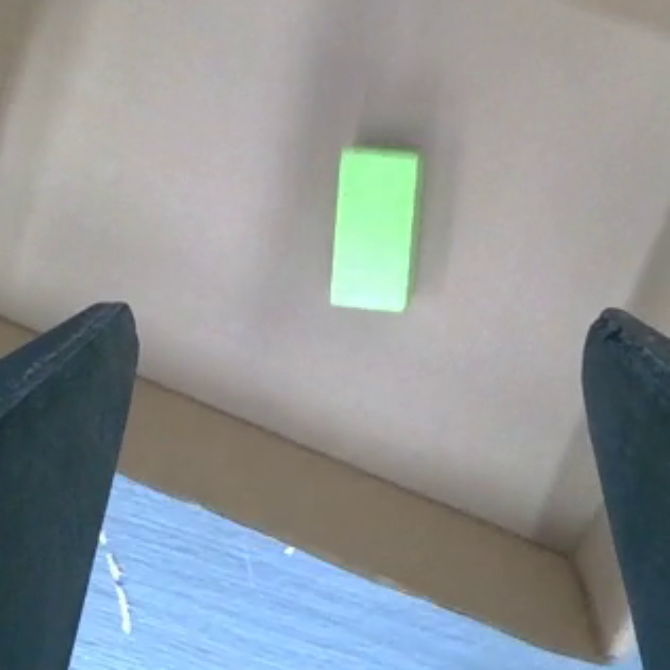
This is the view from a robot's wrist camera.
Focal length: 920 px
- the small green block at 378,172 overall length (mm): 50
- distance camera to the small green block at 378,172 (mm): 285
